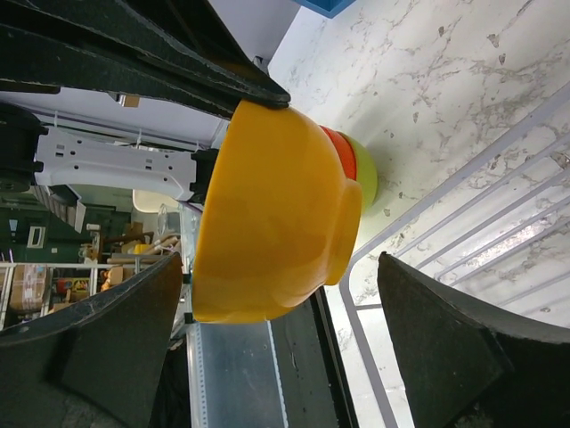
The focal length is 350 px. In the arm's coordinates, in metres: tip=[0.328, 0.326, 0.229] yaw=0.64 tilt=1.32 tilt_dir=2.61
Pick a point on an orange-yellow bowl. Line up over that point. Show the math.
Orange-yellow bowl: at (281, 214)
Spot straight below the gripper: (518, 276)
Offset right in the image ~ 0.024 m (measured parallel to the ground, though from here the point appears left of the landing spot)
Offset up in the image ~ 0.015 m
Image right, in the arm's axes = (cos(yaw), sin(yaw)) = (cos(0.64), sin(0.64)) = (0.802, 0.597)
Image up, in the arm's axes = (-sin(yaw), cos(yaw)) = (-0.597, 0.802)
Move = offset right * image right + offset up * image up = 0.024 * (0.802, 0.597) + 0.015 * (-0.597, 0.802) = (0.010, 0.026) m
Goal = tip + move = (0.328, 0.326) + (0.010, 0.026) = (0.338, 0.352) m
Distance to move = sqrt(0.010**2 + 0.026**2) = 0.028 m
Already lined up (within 0.02 m)? 0.028 >= 0.02, so no
